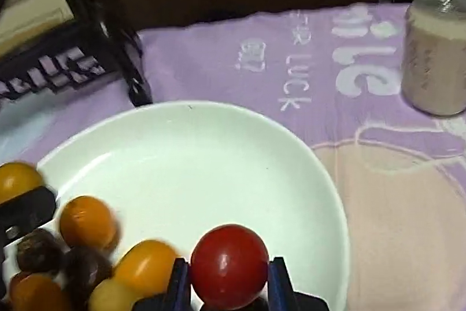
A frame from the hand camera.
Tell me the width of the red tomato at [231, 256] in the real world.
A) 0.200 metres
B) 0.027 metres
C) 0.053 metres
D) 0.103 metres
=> B)
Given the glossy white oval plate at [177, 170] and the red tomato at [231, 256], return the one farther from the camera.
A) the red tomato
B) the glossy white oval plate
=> B)
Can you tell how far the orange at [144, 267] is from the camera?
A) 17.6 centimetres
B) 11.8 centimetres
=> A)
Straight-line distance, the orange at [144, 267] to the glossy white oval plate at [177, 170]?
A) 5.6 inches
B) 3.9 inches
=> B)
